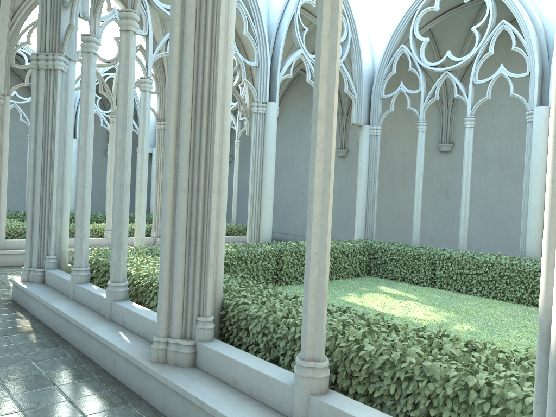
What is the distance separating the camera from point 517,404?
262 centimetres

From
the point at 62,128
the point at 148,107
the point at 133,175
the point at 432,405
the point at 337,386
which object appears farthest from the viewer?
the point at 133,175

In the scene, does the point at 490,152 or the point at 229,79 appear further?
the point at 490,152

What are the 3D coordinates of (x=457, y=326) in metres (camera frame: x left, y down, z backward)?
(-2.76, 1.80, -7.39)

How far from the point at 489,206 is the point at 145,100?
11201 mm

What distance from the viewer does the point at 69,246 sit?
12704mm

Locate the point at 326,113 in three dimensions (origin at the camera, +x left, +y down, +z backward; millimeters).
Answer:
(-327, -648, -3275)

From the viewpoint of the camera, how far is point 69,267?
826 cm

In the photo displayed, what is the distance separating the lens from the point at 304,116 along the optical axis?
70.7 feet

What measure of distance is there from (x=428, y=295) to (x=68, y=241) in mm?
7024

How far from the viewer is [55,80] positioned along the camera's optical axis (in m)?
7.77

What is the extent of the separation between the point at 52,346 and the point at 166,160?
3041 millimetres

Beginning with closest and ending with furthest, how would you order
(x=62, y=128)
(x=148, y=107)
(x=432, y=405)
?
(x=432, y=405)
(x=62, y=128)
(x=148, y=107)

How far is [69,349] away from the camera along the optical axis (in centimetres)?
570

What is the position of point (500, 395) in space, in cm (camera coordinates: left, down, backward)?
(-126, 106, -273)

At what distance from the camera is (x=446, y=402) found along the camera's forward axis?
309 centimetres

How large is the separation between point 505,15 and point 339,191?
340 inches

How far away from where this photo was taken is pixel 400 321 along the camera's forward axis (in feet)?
13.3

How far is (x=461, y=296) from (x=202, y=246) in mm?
7291

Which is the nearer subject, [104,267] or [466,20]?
[104,267]

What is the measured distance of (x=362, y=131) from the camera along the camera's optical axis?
13.4m

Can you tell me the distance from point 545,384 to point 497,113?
14.6 meters

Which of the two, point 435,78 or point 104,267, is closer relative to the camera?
point 104,267
